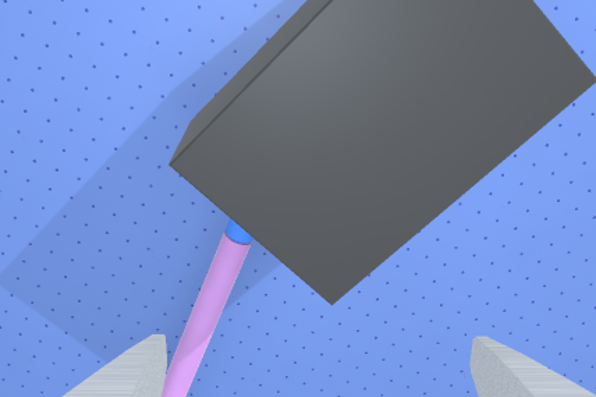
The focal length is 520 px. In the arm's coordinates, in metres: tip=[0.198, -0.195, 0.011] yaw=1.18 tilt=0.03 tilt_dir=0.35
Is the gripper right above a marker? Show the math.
Marker: pixel (206, 310)
Going straight down, the gripper lands at: (298, 214)
Gap right in the picture ≈ -0.039 m
Gap up in the picture ≈ -0.070 m
Picture right, in the arm's axes = (cos(yaw), sin(yaw)) = (cos(1.18), sin(1.18)) = (0.381, 0.925)
Picture up, in the arm's axes = (-sin(yaw), cos(yaw)) = (-0.925, 0.381)
Move = gap right · picture right + gap up · picture up = -0.039 · (0.381, 0.925) + (-0.070) · (-0.925, 0.381) = (0.050, -0.063) m
New position = tip + move = (0.198, -0.195) + (0.050, -0.063) = (0.248, -0.258) m
Distance to move = √(0.050² + (-0.063)²) = 0.080 m
Lined up (within 0.02 m)? 0.080 ≥ 0.02, so no
